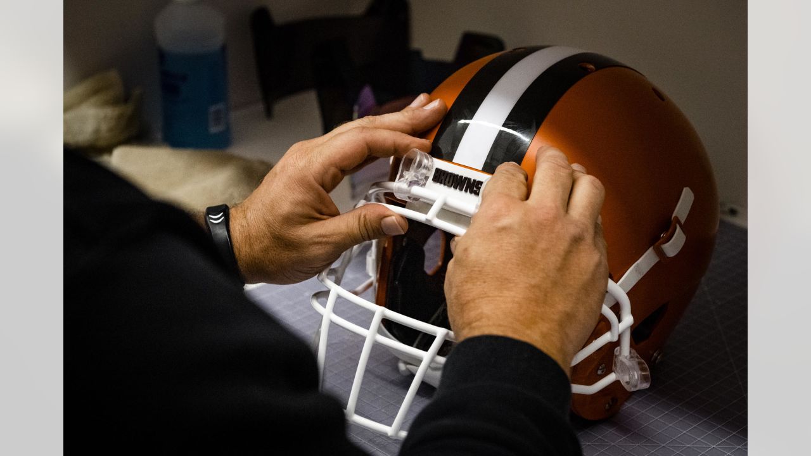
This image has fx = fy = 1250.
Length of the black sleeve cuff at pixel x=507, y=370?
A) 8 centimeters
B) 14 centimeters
A) 8 centimeters

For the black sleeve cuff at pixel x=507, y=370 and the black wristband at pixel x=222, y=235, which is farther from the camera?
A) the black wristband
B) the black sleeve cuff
A) the black wristband

